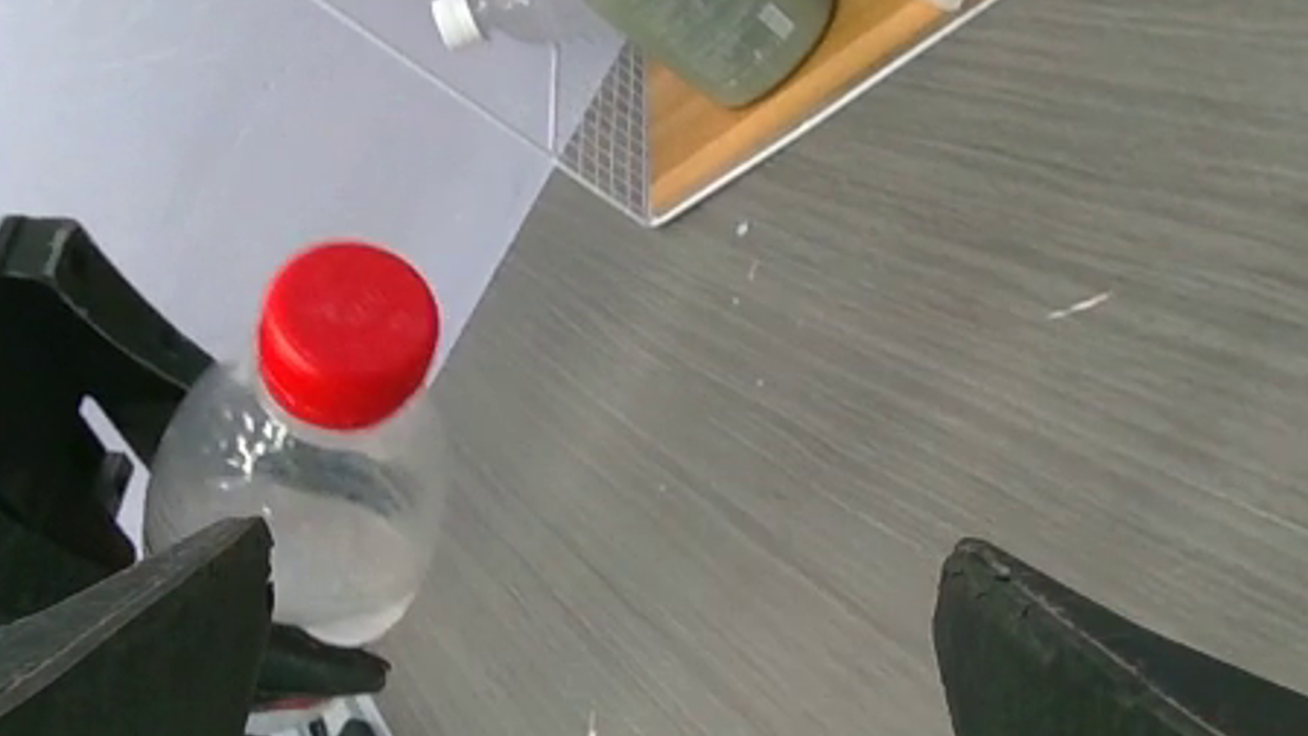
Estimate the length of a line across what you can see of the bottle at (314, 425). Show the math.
True span ≈ 5.7 cm
Opposite edges: (215, 368), (442, 500)
Span in the image = sqrt((442 - 215)^2 + (500 - 368)^2) = 263 px
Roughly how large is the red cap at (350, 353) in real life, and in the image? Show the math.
True span ≈ 3.3 cm
Opposite edges: (350, 243), (350, 427)
Span in the image = 427 - 243 = 184 px
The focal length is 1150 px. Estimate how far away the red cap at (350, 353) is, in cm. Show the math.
Depth = focal length * true span / span in the image = 1150 * 3.3 / 184 = 20.6 cm
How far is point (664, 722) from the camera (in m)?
0.511
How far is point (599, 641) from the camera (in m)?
0.563
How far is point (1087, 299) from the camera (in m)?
0.428
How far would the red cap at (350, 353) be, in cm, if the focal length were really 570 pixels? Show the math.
Depth = focal length * true span / span in the image = 570 * 3.3 / 184 = 10.2 cm
